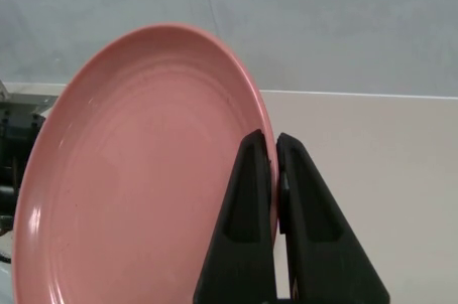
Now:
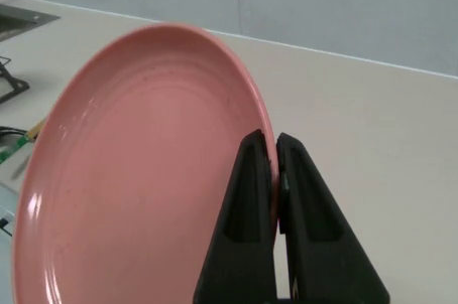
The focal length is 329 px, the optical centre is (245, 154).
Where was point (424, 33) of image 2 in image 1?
[397, 62]
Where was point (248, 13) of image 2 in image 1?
hidden
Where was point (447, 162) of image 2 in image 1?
[437, 182]
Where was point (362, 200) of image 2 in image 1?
[359, 232]
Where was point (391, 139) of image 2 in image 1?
[381, 167]
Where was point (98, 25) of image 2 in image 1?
hidden
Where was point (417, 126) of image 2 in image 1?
[404, 150]
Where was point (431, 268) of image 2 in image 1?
[433, 291]
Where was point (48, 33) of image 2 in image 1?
hidden
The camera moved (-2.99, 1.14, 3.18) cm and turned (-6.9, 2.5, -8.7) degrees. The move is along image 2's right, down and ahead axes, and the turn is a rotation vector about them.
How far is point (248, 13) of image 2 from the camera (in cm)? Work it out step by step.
Same point in image 1: hidden, so can't triangulate
Estimated depth ~ 77.8 cm
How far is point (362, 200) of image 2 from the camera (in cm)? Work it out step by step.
Same point in image 1: (359, 232)
Lens distortion: small
With the camera's turn undone = (359, 232) rotated by (6.9, -2.5, 8.7) degrees = (331, 205)
Disparity in x = 331 - 362 = -31 px
Pixels from centre = 331 - 245 = 86 px
Depth = (focal length * move right - pixels from centre * move ahead) / disparity = (329 * (-2.99) - 86 * 3.18) / (-31) = (-983.71 - 273.48) / (-31) = -1257.19 / (-31) = 40.6 cm
